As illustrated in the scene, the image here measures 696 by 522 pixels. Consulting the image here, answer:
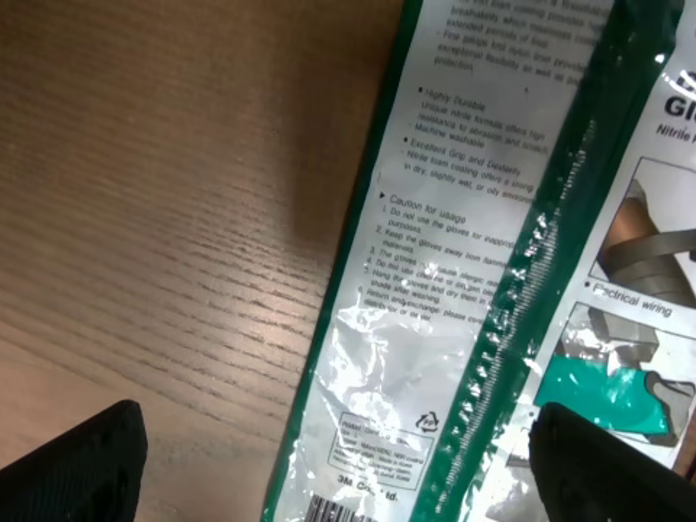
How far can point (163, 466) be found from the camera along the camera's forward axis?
0.190 m

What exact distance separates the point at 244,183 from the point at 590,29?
113mm

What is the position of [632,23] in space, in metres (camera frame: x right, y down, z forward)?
(0.078, -0.065, 0.130)

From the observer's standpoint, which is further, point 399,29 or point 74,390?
point 74,390

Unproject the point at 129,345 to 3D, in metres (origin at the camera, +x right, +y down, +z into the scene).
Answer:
(-0.084, 0.033, 0.178)

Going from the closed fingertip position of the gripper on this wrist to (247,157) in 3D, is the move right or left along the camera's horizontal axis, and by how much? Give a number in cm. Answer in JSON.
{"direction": "left", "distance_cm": 3.1}

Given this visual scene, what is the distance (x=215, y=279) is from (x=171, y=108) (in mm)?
61

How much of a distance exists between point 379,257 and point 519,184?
48 mm

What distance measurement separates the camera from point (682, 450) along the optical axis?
0.164 m

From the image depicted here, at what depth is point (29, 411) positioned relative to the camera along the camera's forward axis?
0.188m

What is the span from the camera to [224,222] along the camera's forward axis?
164 mm

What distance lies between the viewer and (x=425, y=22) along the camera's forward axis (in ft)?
0.448

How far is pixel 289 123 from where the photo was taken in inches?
6.10

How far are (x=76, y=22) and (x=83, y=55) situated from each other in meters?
0.010

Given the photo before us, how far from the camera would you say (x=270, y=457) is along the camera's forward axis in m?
0.184

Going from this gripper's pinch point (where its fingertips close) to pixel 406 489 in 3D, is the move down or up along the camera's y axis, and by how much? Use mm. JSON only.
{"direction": "down", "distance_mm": 49}

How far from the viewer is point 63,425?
0.620 feet

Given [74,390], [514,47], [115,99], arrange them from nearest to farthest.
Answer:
1. [514,47]
2. [115,99]
3. [74,390]

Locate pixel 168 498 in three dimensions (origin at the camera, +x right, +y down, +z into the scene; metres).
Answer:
(-0.075, 0.099, 0.193)

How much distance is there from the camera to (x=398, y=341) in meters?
0.160

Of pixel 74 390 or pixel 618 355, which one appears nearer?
pixel 618 355

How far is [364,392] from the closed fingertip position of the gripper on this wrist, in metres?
0.072

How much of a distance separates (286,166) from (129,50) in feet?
0.211

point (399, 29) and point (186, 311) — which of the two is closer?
point (399, 29)

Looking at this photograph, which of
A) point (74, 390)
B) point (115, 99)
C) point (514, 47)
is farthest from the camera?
point (74, 390)

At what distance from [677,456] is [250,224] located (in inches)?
6.65

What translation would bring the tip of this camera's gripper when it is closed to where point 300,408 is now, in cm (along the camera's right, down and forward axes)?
(-1.4, 2.0, 7.5)
